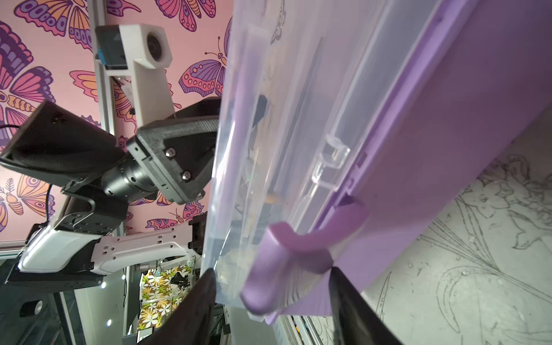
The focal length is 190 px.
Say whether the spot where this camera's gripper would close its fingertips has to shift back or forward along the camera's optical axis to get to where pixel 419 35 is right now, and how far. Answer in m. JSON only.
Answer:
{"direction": "back", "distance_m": 0.039}

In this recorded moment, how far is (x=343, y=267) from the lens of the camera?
0.126 meters

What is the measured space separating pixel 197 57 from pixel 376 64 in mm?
656

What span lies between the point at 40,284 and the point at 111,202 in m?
0.256

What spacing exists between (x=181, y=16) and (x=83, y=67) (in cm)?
29.0

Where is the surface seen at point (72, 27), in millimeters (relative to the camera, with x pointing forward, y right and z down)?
(483, -496, -330)

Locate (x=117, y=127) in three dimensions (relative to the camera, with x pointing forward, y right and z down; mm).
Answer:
(585, -464, -118)

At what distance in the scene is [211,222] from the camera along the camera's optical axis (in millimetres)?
110

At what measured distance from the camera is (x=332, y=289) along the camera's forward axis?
9.0 centimetres

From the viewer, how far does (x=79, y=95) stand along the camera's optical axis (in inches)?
20.82

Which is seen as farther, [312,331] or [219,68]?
[219,68]

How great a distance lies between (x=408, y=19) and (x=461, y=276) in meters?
0.162

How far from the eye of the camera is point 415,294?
6.24 inches

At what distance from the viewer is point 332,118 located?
0.076 m

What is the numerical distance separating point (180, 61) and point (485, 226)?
698 mm

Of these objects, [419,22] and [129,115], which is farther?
[129,115]

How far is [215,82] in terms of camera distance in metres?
0.633

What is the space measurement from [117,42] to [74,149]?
10.1 cm

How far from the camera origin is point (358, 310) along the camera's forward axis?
0.223ft

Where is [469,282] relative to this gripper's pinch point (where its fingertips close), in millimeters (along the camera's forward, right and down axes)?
(34, 131, 19)

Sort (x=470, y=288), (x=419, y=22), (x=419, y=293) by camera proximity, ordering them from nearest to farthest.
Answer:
(x=419, y=22) → (x=470, y=288) → (x=419, y=293)

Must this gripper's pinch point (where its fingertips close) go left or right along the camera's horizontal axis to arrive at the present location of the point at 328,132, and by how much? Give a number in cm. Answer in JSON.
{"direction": "right", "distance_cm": 2.3}

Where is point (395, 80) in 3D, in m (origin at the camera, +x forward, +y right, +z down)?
(0.063, 0.041, -0.027)

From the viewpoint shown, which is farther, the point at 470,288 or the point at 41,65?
the point at 41,65

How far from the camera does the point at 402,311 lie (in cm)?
16.7

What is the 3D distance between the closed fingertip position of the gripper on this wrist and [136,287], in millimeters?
1066

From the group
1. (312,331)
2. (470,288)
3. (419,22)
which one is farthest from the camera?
(312,331)
